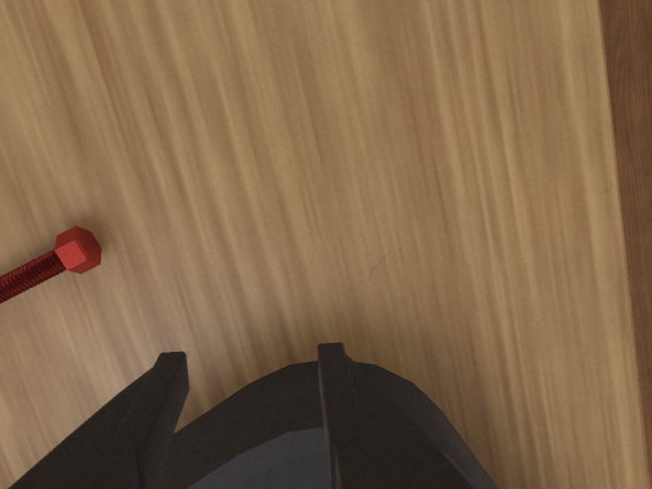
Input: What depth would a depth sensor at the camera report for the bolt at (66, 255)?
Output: 0.158m
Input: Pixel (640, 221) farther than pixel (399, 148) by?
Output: 0.747m
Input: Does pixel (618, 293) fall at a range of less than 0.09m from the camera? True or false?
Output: false
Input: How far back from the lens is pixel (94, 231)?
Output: 0.170m
